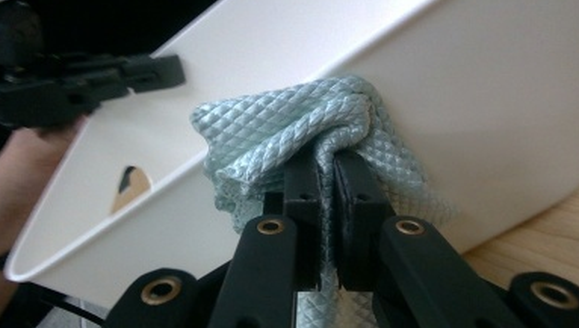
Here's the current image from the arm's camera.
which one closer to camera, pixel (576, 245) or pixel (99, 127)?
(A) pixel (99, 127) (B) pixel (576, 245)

B

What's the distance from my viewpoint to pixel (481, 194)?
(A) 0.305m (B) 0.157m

B

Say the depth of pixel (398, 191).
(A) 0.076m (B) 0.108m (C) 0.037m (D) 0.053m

B

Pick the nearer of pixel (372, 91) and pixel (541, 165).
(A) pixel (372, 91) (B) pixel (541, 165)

A

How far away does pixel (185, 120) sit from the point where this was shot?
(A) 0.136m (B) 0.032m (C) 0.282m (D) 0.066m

C

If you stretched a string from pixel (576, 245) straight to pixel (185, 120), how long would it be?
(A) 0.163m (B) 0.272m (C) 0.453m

B

